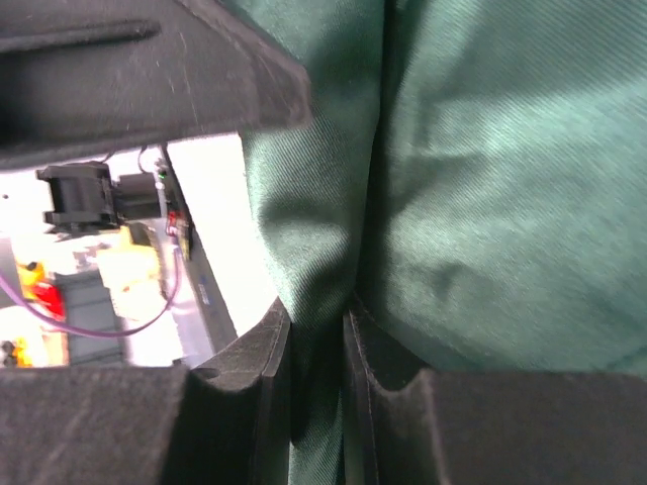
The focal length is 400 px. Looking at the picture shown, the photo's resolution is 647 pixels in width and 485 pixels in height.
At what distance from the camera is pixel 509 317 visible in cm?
8.8

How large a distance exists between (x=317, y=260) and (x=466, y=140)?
0.046m

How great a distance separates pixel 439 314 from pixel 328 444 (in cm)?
4.9

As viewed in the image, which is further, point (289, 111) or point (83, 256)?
point (83, 256)

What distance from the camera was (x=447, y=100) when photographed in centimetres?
8.9

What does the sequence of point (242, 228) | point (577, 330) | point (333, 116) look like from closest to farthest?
point (577, 330)
point (333, 116)
point (242, 228)

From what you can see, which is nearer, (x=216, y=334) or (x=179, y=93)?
(x=179, y=93)

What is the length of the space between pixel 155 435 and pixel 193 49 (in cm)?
7.2

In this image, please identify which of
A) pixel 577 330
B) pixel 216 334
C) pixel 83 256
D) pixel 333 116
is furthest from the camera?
pixel 83 256

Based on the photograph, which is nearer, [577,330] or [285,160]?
[577,330]

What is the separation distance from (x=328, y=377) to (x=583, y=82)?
0.306 ft

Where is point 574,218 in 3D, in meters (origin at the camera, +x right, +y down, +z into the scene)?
(0.046, -0.005, 0.072)

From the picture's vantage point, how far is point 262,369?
0.077 metres

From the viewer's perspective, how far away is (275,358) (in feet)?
0.273

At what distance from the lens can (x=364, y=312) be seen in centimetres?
11.5

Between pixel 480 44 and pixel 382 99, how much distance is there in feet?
0.106

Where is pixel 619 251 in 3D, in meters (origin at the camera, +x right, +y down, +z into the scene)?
(0.050, 0.001, 0.067)

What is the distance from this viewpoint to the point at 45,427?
1.24 inches

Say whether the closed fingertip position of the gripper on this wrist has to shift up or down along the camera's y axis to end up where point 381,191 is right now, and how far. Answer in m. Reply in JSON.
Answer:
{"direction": "up", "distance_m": 0.036}

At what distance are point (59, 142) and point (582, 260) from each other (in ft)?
0.361

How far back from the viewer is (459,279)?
99 millimetres

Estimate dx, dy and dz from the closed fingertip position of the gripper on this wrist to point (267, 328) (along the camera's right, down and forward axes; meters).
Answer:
(-0.013, 0.002, -0.047)

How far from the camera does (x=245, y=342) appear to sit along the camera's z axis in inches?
3.66

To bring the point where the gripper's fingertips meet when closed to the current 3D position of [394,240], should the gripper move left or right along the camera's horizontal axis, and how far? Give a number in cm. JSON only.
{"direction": "right", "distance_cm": 2.2}

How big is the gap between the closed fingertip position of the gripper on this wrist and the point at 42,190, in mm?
399

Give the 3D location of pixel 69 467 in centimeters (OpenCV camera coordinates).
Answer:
(-1.9, 1.7, 3.0)

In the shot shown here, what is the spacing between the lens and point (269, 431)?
57 millimetres
